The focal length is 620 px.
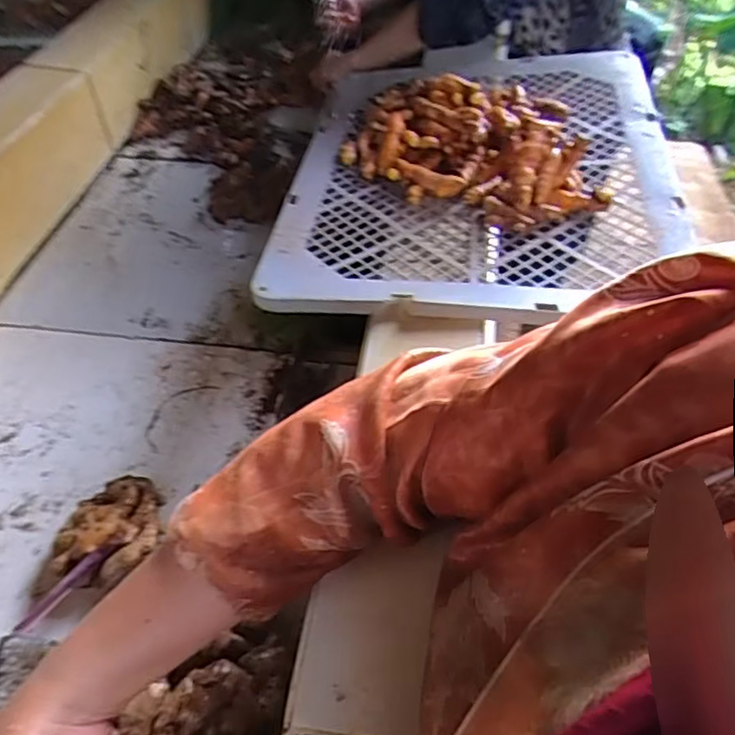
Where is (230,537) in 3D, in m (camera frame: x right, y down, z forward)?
(-0.076, 0.095, 0.343)

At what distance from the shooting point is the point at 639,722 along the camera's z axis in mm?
176

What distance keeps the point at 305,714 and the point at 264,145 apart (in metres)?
0.909

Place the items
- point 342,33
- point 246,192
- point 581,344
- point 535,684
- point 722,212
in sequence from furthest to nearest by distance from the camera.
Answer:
point 722,212 → point 342,33 → point 246,192 → point 581,344 → point 535,684

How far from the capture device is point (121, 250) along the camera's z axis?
33.51 inches

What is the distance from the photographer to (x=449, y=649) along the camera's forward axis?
286 millimetres

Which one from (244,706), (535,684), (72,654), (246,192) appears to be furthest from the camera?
(246,192)

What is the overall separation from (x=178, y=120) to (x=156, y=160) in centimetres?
10.1

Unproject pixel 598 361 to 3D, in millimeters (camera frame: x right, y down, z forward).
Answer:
(98, -3, 262)

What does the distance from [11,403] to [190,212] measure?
38.0 cm

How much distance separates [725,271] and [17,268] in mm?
833

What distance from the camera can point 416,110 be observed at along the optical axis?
726mm

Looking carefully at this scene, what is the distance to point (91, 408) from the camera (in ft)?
2.199

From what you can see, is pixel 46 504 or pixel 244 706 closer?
pixel 244 706

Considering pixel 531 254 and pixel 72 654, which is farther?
pixel 531 254

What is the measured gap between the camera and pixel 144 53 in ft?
3.627

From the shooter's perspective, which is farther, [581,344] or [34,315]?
[34,315]

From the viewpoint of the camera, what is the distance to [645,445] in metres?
0.232

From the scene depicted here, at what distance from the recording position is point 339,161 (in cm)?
71.4

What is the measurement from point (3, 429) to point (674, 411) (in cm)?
65.7

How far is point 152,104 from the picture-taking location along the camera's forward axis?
1070 mm

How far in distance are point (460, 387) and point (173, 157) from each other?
2.870 feet

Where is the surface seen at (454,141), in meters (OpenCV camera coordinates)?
(0.094, -0.246, 0.668)
